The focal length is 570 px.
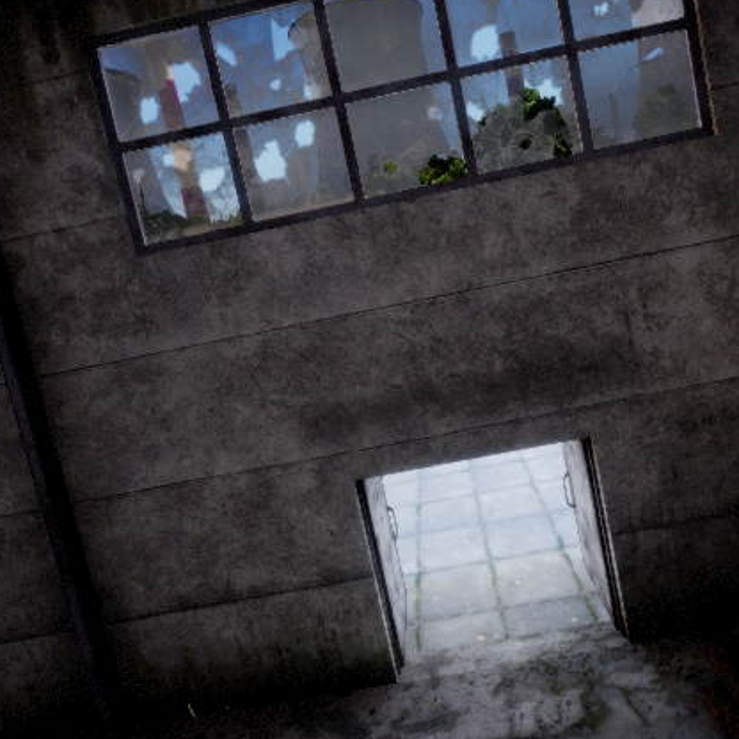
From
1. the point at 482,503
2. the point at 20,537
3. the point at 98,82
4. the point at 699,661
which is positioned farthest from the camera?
the point at 482,503

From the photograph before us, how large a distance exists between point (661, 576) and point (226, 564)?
438 centimetres

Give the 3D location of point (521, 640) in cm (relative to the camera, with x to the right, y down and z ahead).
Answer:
(167, 288, 658)

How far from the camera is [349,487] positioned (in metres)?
5.92

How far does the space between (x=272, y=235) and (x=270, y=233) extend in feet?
0.08

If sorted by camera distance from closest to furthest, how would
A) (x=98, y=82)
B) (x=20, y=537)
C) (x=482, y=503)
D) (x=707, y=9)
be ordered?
1. (x=707, y=9)
2. (x=98, y=82)
3. (x=20, y=537)
4. (x=482, y=503)

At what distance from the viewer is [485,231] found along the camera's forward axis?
5180mm

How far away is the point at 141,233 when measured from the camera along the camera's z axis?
18.2 ft

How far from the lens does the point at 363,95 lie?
16.5 ft

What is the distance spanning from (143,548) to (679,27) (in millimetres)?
7249

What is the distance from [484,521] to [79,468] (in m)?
5.78

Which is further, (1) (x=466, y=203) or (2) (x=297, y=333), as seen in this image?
(2) (x=297, y=333)

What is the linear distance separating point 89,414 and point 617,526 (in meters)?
5.36

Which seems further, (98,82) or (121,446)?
(121,446)

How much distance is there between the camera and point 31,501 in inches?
246

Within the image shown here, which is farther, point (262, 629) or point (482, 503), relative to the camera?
point (482, 503)

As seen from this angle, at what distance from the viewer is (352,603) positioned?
245 inches

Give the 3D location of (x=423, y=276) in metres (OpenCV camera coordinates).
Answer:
(0.52, -0.92, 5.34)

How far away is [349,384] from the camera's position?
5.66 meters

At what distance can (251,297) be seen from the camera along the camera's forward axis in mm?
5535

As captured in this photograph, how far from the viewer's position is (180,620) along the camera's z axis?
643 cm

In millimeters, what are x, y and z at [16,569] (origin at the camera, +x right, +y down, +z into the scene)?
(-3617, 1988, 6447)

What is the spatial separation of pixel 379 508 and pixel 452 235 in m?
3.29
